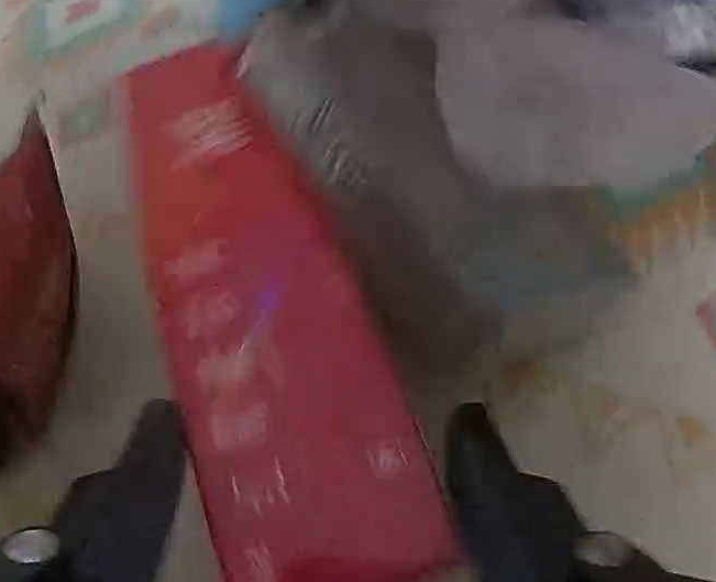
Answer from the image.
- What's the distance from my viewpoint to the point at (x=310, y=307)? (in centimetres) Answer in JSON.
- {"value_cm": 11.7}
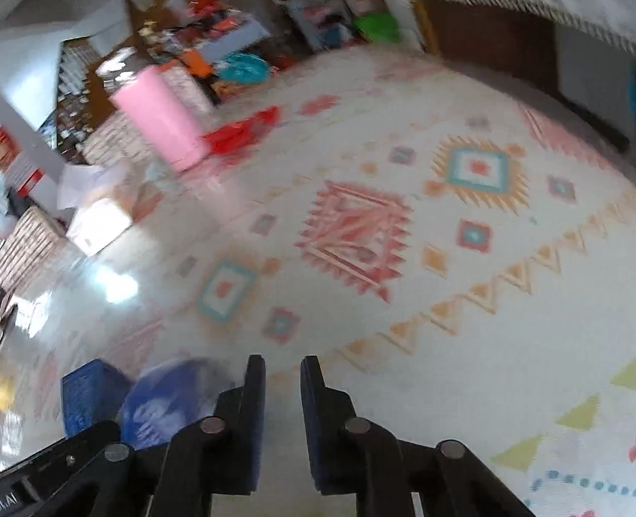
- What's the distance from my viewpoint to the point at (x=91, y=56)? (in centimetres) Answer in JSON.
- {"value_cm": 299.0}
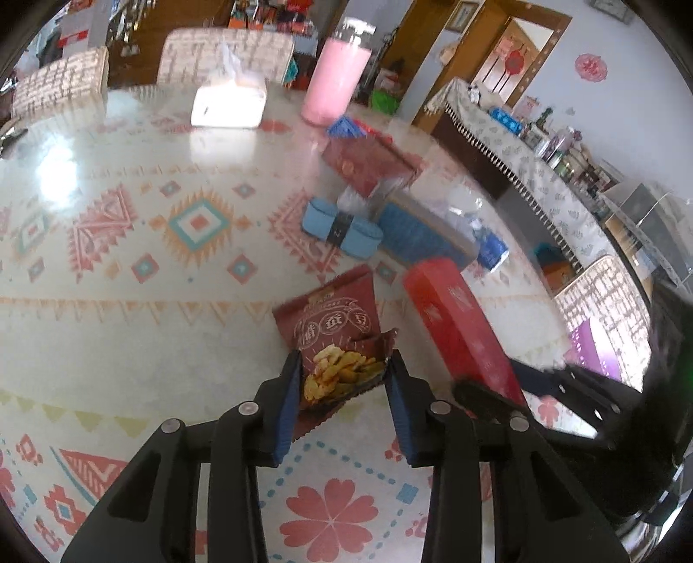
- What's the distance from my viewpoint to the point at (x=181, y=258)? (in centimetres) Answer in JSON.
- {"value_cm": 15.8}
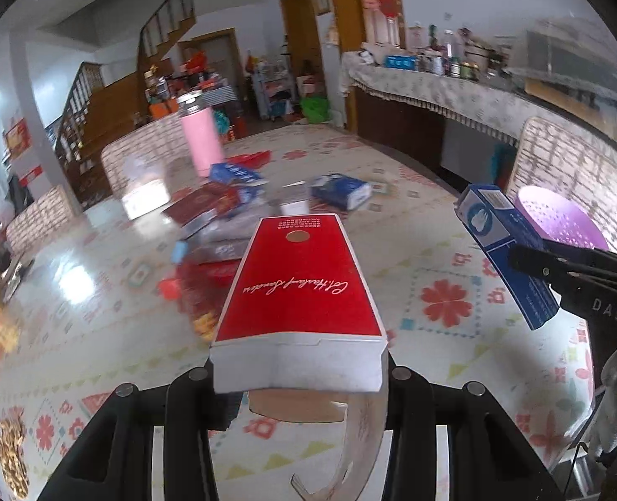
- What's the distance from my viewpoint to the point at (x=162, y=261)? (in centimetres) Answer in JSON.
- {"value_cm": 31.6}
